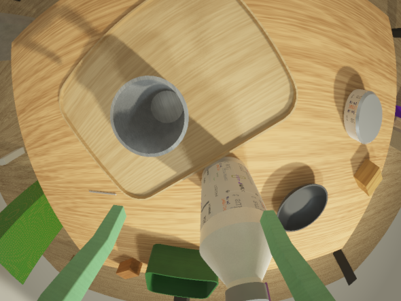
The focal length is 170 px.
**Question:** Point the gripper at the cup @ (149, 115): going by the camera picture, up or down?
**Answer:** Up.

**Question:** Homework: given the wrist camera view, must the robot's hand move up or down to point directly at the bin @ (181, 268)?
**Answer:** Down.

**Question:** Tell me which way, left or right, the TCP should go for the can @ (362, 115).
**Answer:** Right.

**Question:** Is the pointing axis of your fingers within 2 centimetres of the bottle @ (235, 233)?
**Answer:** No.

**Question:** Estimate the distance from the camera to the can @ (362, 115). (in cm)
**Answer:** 13.9 centimetres.

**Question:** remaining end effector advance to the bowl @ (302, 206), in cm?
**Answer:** 12.2 centimetres.

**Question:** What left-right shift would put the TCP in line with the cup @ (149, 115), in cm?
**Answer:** Left 5.5 centimetres.

